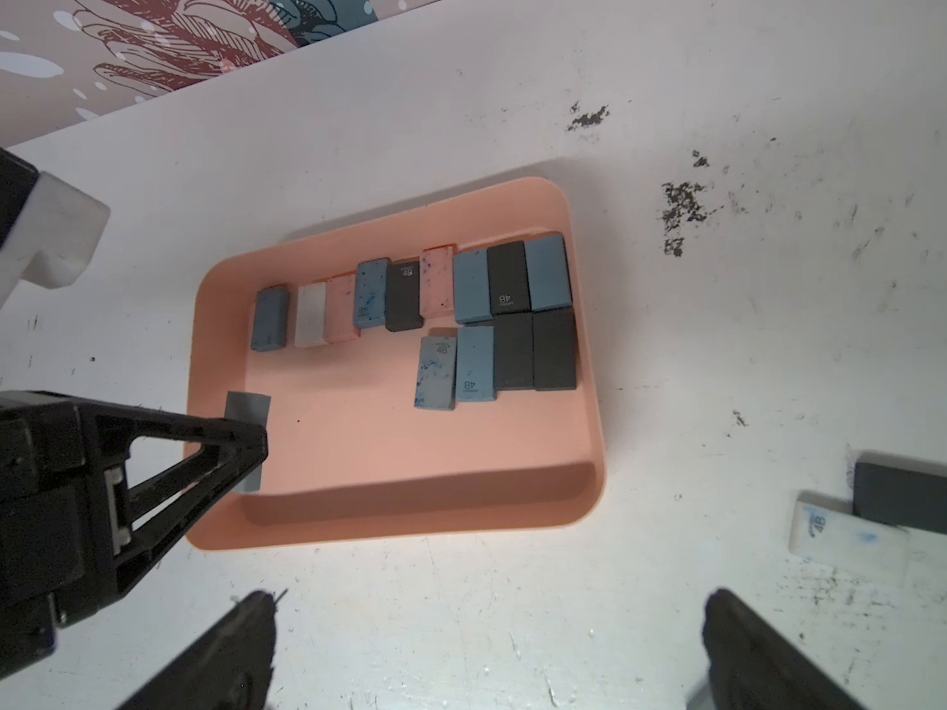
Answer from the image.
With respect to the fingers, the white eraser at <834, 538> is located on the right.
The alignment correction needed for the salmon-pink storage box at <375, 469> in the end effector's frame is 7.8 cm left and 9.8 cm down.
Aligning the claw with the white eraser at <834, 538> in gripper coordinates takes 16.6 cm right and 7.4 cm down.
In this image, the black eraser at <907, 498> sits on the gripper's right.
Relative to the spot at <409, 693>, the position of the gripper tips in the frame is higher.
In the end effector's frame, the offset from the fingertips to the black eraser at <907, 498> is 19.7 cm right, 5.5 cm down and 9.7 cm forward.
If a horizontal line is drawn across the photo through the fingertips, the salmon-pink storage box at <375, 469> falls above it.
